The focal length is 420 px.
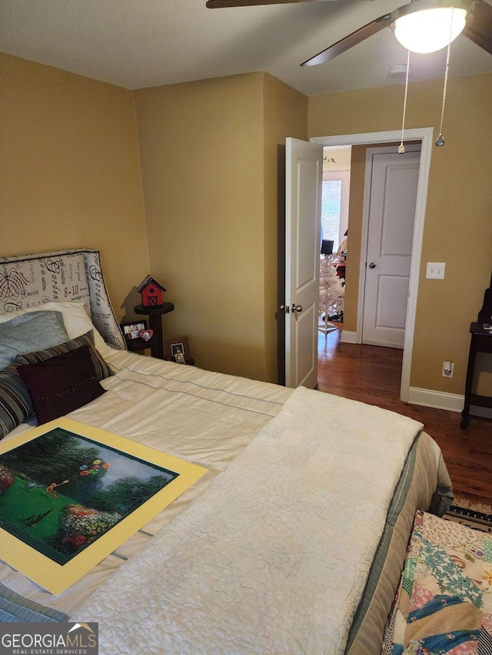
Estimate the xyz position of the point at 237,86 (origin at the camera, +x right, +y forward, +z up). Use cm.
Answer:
(-6, 263, 151)

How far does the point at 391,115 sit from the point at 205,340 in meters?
2.12

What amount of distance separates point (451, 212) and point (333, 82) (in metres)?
1.22

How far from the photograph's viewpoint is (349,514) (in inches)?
50.2

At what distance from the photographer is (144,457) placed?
1.63m

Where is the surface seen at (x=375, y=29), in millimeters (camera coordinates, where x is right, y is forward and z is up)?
(430, 1396, 991)

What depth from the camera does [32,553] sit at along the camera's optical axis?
1.21 metres

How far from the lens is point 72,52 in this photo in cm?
221

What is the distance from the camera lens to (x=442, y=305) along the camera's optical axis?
3154 millimetres

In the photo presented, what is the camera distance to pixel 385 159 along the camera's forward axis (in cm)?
427

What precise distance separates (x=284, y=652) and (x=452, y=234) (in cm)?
288

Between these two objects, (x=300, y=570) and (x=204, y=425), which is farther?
(x=204, y=425)

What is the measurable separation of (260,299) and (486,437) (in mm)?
1835

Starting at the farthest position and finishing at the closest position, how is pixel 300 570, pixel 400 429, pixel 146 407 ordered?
pixel 146 407 > pixel 400 429 > pixel 300 570

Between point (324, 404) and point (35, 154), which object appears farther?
point (35, 154)

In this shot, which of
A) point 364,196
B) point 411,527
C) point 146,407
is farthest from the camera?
point 364,196

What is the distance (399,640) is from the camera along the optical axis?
3.42 ft

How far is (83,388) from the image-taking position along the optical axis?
6.73ft

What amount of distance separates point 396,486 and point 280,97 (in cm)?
248

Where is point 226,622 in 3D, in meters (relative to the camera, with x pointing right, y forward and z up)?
(-0.04, 0.96, -0.68)

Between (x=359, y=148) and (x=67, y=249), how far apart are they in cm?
317

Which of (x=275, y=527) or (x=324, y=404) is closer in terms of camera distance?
(x=275, y=527)

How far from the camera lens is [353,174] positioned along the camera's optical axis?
14.6 feet
